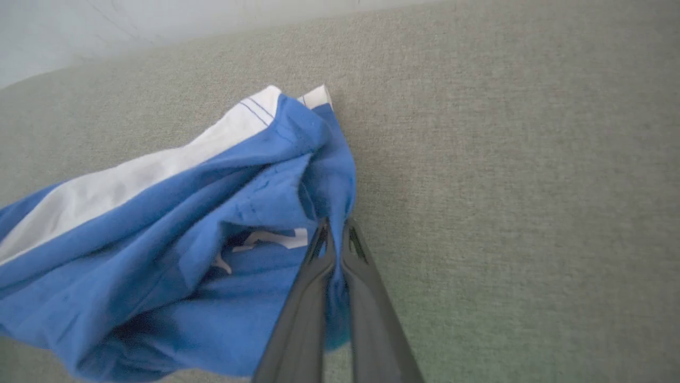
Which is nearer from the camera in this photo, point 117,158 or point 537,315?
point 537,315

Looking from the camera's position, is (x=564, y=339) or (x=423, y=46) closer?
(x=564, y=339)

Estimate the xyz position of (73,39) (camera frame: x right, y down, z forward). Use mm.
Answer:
(-465, -268, 437)

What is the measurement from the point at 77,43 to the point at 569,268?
2.373ft

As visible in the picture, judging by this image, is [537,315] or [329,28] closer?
[537,315]

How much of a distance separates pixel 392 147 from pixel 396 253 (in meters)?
0.059

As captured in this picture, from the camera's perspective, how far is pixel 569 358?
9.7 cm

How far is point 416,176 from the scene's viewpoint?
5.44 inches

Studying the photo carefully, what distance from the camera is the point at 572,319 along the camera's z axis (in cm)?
10.1

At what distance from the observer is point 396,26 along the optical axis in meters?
0.198

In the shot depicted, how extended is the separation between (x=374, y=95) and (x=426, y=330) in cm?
13.4

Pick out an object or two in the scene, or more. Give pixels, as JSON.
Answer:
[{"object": "white marking", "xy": [275, 239]}]

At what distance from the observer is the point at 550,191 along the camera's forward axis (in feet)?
0.395

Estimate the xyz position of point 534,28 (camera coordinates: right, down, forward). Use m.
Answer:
(0.129, -0.106, 0.165)

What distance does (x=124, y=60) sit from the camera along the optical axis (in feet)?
0.936

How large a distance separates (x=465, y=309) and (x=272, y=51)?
0.747 feet

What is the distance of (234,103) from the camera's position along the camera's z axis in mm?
195

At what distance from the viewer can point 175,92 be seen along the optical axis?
22.3 centimetres
